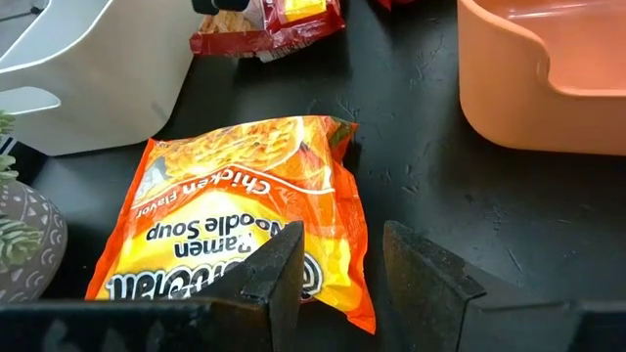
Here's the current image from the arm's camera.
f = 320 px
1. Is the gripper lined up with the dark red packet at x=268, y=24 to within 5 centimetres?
no
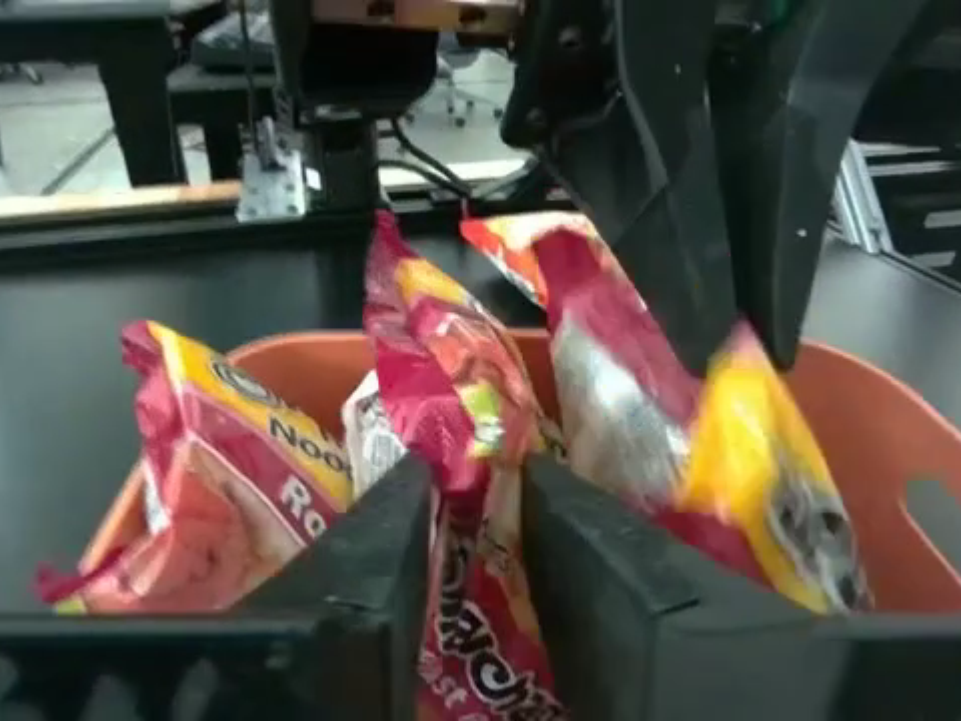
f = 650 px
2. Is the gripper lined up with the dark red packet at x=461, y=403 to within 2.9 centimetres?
yes
